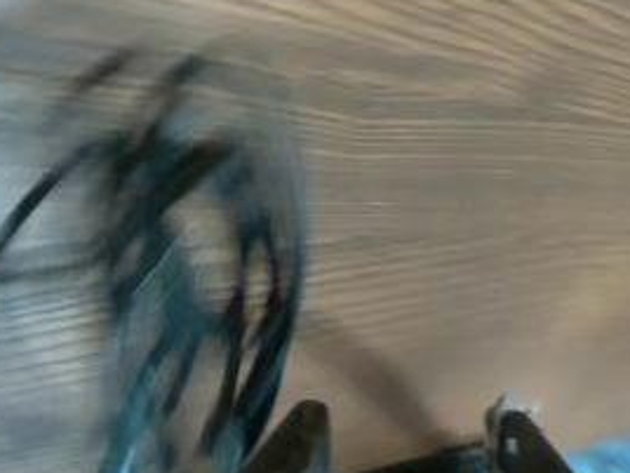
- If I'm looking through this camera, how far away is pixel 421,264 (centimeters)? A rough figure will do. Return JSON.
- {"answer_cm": 48}
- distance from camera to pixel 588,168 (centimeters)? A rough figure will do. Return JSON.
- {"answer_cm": 51}
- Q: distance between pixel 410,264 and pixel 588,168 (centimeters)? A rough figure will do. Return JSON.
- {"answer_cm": 15}
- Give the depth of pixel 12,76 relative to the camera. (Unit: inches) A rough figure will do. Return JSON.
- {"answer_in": 12}
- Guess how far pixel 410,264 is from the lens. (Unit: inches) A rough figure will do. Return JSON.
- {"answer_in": 19}
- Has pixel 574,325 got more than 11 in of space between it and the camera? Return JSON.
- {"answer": true}
